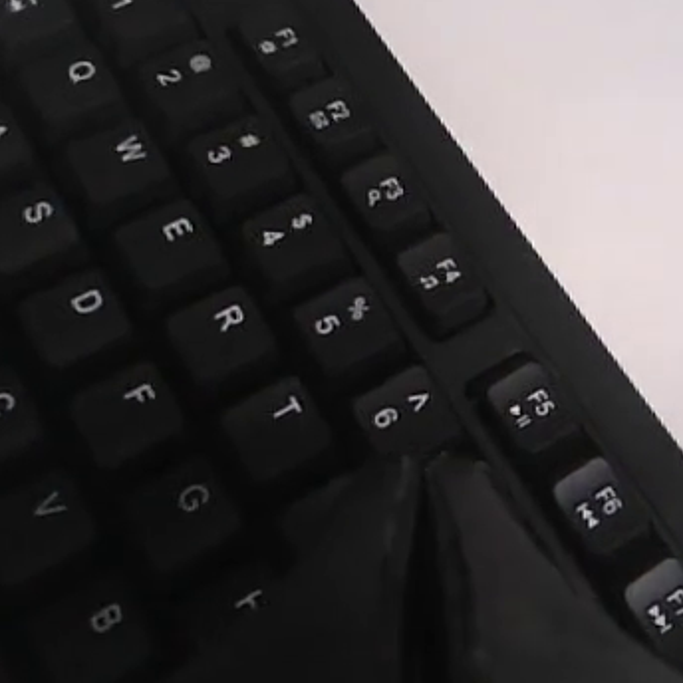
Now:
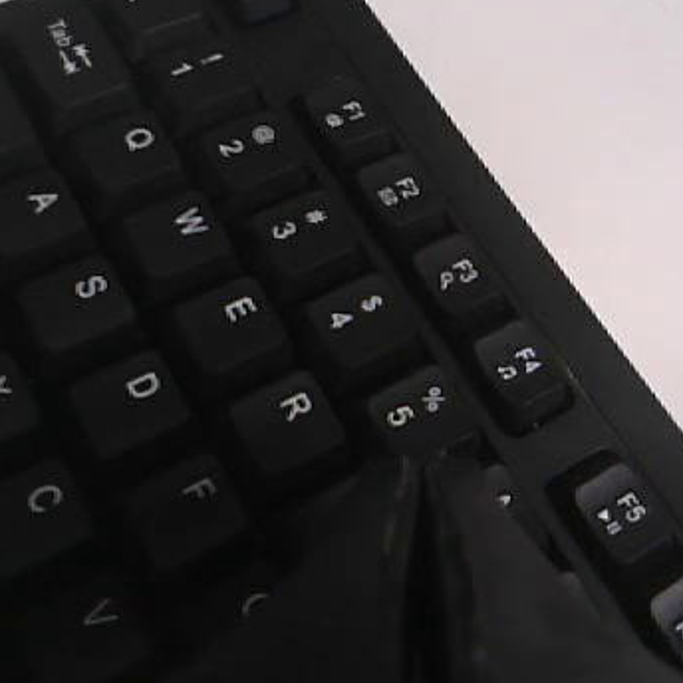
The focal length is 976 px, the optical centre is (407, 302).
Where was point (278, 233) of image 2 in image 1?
[214, 157]
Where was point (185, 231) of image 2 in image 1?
[125, 158]
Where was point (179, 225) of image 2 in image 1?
[120, 152]
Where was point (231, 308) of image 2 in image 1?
[168, 228]
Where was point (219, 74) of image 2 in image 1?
[157, 6]
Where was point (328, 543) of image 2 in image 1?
on the gripper
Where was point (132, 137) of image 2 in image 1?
[74, 70]
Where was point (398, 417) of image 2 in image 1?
[323, 325]
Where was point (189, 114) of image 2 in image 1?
[128, 44]
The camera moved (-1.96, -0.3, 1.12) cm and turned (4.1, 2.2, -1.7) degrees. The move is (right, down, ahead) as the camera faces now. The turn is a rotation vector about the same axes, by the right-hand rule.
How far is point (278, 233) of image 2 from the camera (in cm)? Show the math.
In image 1: (214, 157)
Lens distortion: small
With the camera's turn undone = (214, 157) rotated by (-4.1, -2.2, 1.7) degrees = (180, 221)
Disparity in x = 180 - 278 = -98 px
Pixels from centre = 180 - 407 = -227 px
Depth = (focal length * move right - pixels from centre * move ahead) / disparity = (976 * (-1.96) - (-227) * 1.12) / (-98) = (-1912.96 - (-254.24)) / (-98) = -1658.72 / (-98) = 16.9 cm
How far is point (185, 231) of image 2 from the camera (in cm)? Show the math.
In image 1: (125, 158)
Lens distortion: small
With the camera's turn undone = (125, 158) rotated by (-4.1, -2.2, 1.7) degrees = (90, 219)
Disparity in x = 90 - 185 = -95 px
Pixels from centre = 90 - 407 = -317 px
Depth = (focal length * move right - pixels from centre * move ahead) / disparity = (976 * (-1.96) - (-317) * 1.12) / (-95) = (-1912.96 - (-355.04)) / (-95) = -1557.92 / (-95) = 16.4 cm
